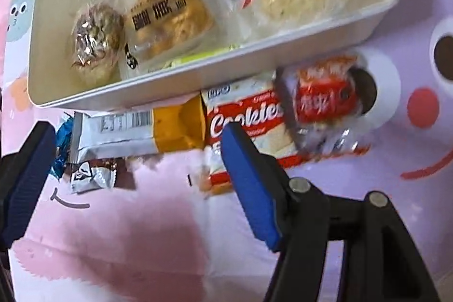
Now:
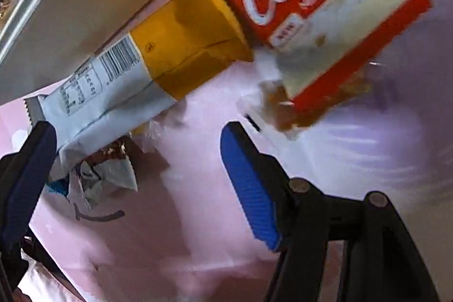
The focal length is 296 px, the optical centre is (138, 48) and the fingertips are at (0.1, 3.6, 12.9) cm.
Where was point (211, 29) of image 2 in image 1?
[191, 127]
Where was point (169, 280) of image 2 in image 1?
[91, 265]
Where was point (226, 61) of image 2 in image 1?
[191, 146]
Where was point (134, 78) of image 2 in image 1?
[144, 131]
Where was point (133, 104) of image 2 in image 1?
[137, 143]
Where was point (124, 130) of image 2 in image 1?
[124, 154]
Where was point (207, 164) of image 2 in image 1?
[157, 196]
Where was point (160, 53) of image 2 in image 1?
[162, 126]
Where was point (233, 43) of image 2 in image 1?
[198, 139]
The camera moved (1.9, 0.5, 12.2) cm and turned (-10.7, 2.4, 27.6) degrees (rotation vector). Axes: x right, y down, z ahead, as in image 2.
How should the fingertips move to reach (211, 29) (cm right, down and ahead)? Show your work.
Match in image 1: (191, 127)
Lens distortion: too large to triangulate
Estimated depth ~ 12.2 cm
Right of the camera = (x - centre x) * depth / focal length = (211 - 138) * 12.2 / 296 = 3.0 cm
Down from the camera = (y - centre y) * depth / focal length = (29 - 48) * 12.2 / 296 = -0.8 cm
From the fingertips = (right, down, depth) - fingertips = (3.0, -0.8, 12.2) - (0.1, 3.6, 12.9) = (2.9, -4.4, -0.7) cm
Between the fingers? no
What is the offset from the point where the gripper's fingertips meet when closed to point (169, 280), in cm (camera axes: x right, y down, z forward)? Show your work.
Match in image 1: (91, 265)
Lens distortion: large, but it mostly cancels out here
With the camera's turn undone = (91, 265) rotated by (10.7, -2.4, -27.6) degrees = (167, 191)
Shift in y = 191 - 280 = -89 px
Pixels from centre = 191 - 48 = 143 px
Depth = (focal length * move down - pixels from centre * move ahead) / shift = (296 * 0.5 - 143 * 12.2) / (-89) = (148 - 1744.6) / (-89) = -1596.6 / (-89) = 17.9 cm
Right of the camera ~ 2.4 cm
Down from the camera ~ 18.3 cm
From the fingertips = (right, down, depth) - fingertips = (2.4, 18.3, 17.9) - (0.1, 3.6, 12.9) = (2.3, 14.7, 5.0) cm
Between the fingers? no
